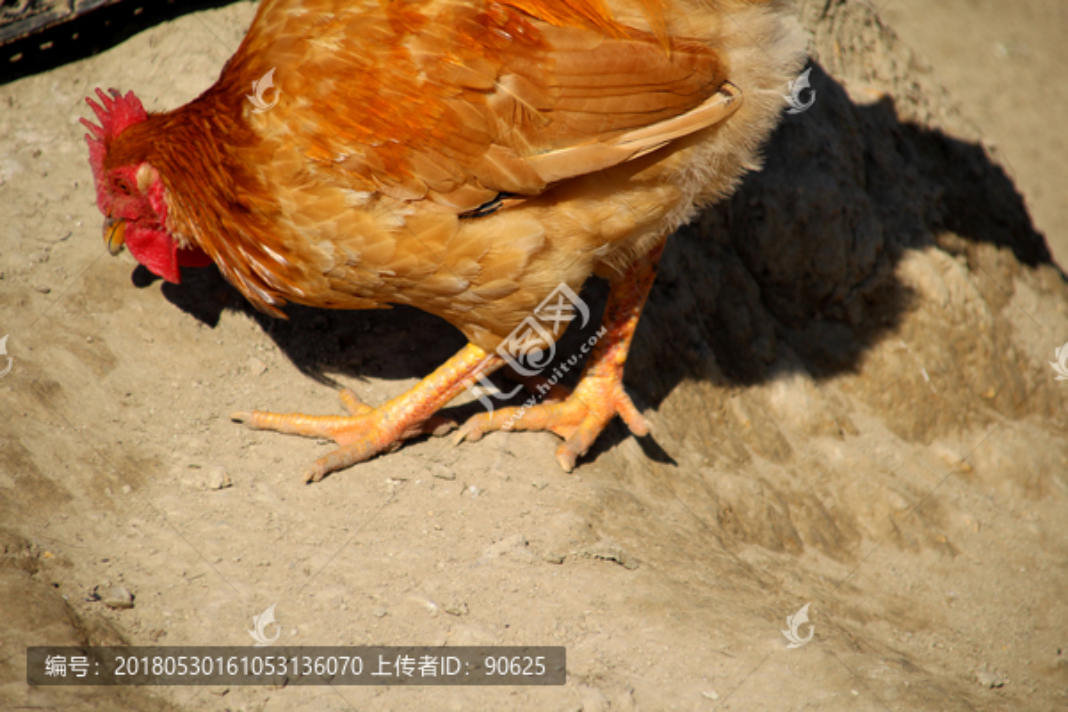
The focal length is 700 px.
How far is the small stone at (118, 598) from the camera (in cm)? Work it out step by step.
Opposite edges: (102, 599), (133, 599)
True size ≈ 9.7 cm
Size in pixels = 133 − 102 = 31 px
Depth = focal length × true size / size in pixels = 700 × 9.7 / 31 = 219.0 cm
